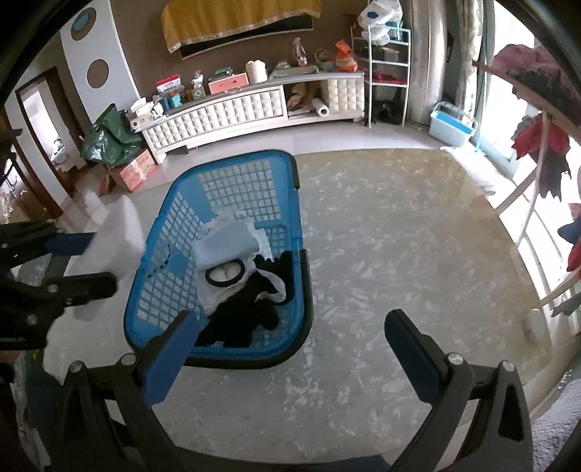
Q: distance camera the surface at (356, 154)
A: 47 centimeters
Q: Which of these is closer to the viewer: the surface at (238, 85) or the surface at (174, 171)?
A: The surface at (238, 85)
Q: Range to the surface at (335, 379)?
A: 23 centimeters
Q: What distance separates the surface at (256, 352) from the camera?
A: 14 centimeters
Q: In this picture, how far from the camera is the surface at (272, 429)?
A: 20 centimeters
